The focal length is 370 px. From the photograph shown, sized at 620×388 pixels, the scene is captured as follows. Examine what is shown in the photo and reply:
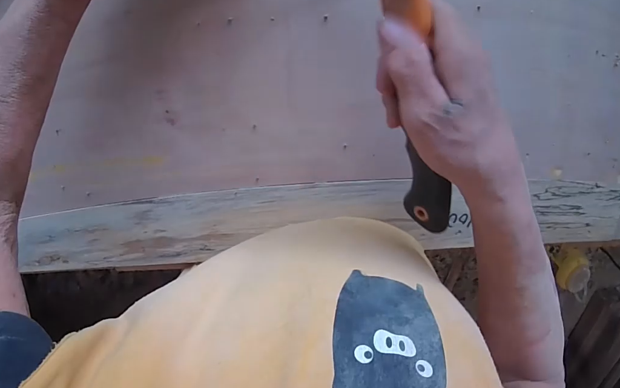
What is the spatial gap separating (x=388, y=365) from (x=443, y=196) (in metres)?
0.145

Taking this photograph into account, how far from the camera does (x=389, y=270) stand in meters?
0.277

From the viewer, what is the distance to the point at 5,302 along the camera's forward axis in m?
0.160

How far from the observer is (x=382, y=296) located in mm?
238

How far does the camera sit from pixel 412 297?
0.245 meters

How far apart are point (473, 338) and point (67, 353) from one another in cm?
24.8

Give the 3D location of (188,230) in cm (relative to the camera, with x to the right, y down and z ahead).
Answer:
(-13.7, 3.9, 40.4)

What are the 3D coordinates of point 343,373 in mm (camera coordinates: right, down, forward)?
(20, 92, 177)

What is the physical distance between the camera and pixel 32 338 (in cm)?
16.3

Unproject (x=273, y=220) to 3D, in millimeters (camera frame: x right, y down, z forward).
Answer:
(-39, 28, 399)

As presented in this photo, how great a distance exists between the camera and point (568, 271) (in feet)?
3.861

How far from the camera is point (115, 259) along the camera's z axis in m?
0.418

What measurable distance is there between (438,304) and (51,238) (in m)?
0.456

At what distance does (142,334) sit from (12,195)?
16.1 cm

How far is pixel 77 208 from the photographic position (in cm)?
38.2

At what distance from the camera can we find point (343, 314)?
0.707 feet
